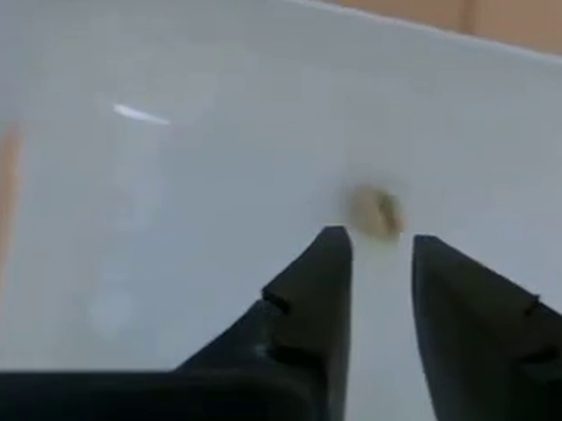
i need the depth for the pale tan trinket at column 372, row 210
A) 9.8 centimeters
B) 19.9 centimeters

B) 19.9 centimeters

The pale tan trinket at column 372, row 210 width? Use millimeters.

19 millimeters

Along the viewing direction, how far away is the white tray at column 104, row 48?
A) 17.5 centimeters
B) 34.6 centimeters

A) 17.5 centimeters

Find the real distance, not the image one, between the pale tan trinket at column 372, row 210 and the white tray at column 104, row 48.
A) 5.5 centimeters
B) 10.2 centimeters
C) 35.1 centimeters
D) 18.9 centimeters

B) 10.2 centimeters

